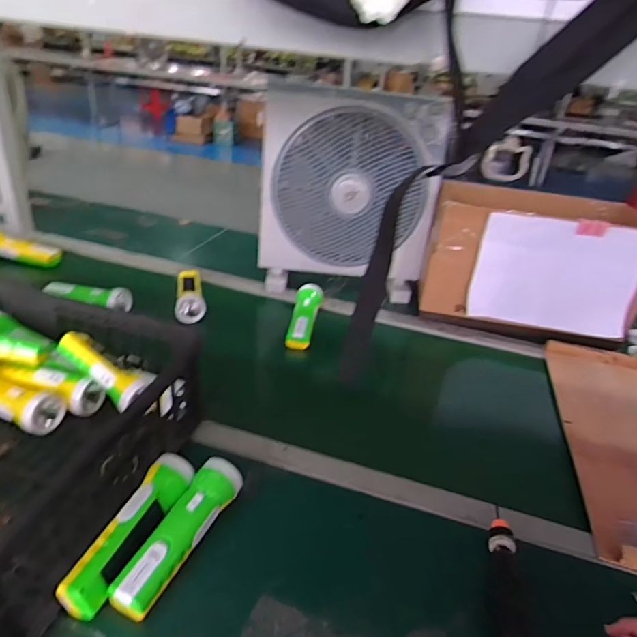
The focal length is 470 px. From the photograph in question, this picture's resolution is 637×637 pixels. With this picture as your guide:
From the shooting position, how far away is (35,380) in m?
0.667

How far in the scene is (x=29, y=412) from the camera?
61.4 centimetres

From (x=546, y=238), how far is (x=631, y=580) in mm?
708

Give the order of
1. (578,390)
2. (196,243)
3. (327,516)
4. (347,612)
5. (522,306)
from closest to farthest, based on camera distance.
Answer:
(347,612), (327,516), (578,390), (522,306), (196,243)

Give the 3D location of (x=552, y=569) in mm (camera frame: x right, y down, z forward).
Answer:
(271, 290, 540)

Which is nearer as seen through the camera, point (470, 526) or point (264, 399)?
point (470, 526)

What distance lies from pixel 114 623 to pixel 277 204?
2.579ft

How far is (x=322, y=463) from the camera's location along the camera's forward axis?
62.7 centimetres

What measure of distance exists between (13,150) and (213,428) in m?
0.922

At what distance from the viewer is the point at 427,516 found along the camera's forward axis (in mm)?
561

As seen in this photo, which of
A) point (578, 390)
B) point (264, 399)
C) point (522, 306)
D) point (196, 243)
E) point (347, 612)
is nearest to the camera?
point (347, 612)

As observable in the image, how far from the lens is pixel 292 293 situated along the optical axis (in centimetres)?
107.6

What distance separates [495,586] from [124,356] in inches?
22.72

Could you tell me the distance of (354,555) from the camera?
53.3cm

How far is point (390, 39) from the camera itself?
404mm

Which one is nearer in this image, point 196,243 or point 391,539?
point 391,539

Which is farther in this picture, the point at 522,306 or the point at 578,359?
the point at 522,306

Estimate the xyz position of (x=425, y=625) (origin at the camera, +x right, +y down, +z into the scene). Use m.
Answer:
(0.108, 0.310, 0.473)

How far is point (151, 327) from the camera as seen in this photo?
65.4 centimetres

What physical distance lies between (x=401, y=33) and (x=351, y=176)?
23.29 inches

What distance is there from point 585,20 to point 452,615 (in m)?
0.537

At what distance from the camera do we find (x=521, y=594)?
50.5cm

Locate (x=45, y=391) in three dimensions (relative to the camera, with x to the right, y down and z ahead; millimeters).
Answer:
(-372, 100, 636)
